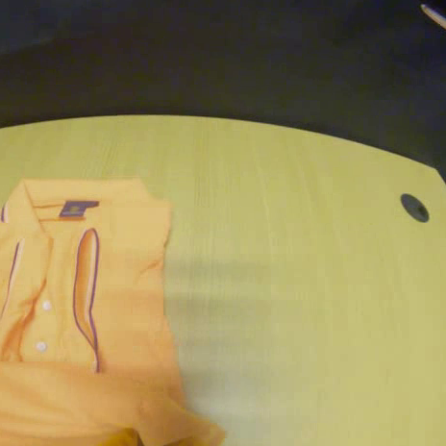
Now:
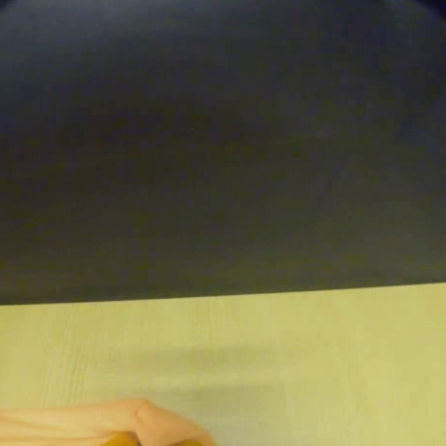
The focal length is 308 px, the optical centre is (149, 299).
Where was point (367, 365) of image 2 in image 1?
[333, 168]
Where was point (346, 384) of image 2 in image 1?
[315, 172]
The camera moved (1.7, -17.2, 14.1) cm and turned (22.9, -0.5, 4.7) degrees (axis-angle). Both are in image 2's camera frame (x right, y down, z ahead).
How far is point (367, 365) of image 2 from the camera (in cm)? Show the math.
Match in image 1: (333, 168)
Lens distortion: too large to triangulate
Depth ≈ 28.0 cm
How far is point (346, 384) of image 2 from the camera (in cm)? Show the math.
Match in image 1: (315, 172)
Lens distortion: too large to triangulate
Depth ≈ 27.1 cm
